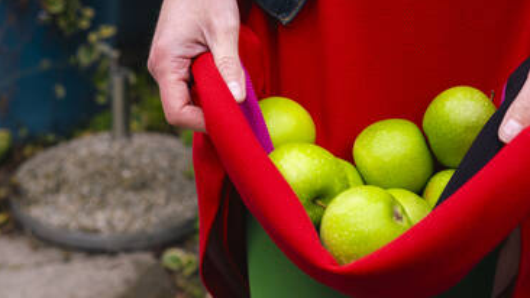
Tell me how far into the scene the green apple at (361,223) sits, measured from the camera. 74.9 cm
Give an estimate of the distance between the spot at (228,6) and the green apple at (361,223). 23.2 cm
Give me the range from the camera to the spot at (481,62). 91.9 cm
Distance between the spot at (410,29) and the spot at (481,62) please 7.9 cm
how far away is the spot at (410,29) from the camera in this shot 90.3 cm
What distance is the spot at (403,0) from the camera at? 89.4 cm
